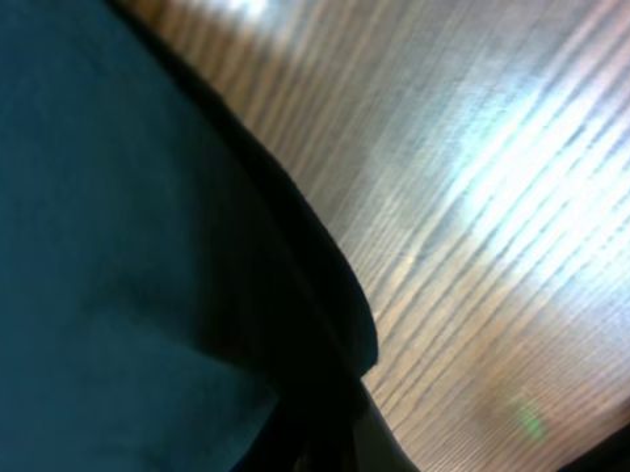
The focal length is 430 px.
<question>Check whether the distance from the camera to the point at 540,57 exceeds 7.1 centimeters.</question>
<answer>Yes</answer>
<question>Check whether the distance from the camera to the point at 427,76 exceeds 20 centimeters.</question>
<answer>No</answer>
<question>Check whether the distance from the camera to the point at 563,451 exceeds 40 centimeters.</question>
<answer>No</answer>
